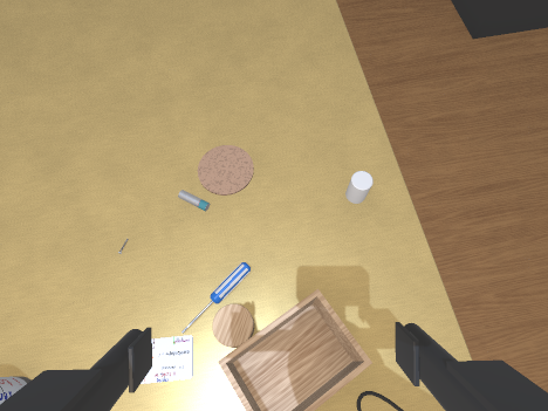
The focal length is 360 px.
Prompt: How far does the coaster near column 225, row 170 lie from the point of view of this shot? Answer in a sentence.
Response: The camera depth at the coaster near column 225, row 170 is 23.2 inches.

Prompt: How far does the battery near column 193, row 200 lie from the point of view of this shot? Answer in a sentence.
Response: The camera depth at the battery near column 193, row 200 is 22.0 inches.

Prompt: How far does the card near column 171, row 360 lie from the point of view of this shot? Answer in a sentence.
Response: The camera depth at the card near column 171, row 360 is 19.0 inches.

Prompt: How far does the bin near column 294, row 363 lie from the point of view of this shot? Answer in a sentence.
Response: The camera depth at the bin near column 294, row 363 is 18.8 inches.

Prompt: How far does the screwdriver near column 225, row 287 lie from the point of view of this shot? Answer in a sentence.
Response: The camera depth at the screwdriver near column 225, row 287 is 19.8 inches.

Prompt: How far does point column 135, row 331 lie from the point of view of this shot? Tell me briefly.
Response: The camera depth at point column 135, row 331 is 6.1 inches.

